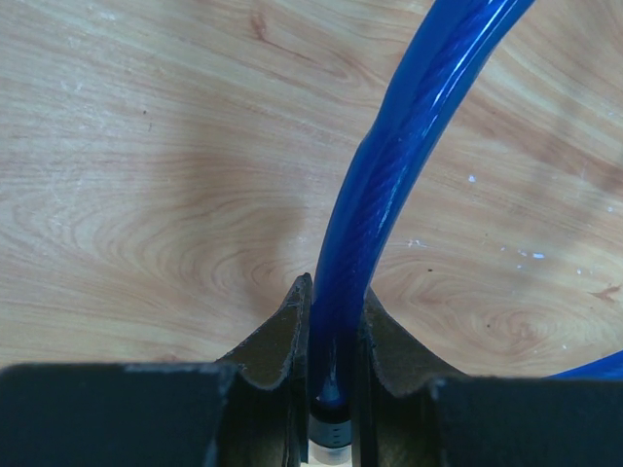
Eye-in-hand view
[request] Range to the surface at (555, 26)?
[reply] ~18.5 cm
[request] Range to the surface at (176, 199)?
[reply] ~16.3 cm
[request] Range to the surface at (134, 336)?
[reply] ~17.5 cm
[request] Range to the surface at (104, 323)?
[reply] ~17.0 cm
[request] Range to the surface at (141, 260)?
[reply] ~16.6 cm
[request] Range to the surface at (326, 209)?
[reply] ~18.2 cm
